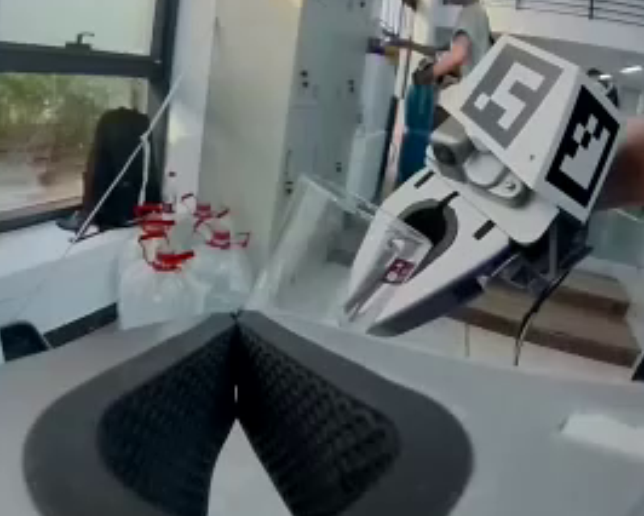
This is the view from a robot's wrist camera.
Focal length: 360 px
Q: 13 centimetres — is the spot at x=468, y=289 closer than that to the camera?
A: no
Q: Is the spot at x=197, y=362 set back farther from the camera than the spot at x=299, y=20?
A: no
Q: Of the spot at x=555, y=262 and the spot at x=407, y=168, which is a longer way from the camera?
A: the spot at x=407, y=168
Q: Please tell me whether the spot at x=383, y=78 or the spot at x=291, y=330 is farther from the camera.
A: the spot at x=383, y=78
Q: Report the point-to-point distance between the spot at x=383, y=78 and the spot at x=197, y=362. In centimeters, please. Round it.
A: 237 centimetres
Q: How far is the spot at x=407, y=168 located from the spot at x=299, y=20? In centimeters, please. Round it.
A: 216 centimetres
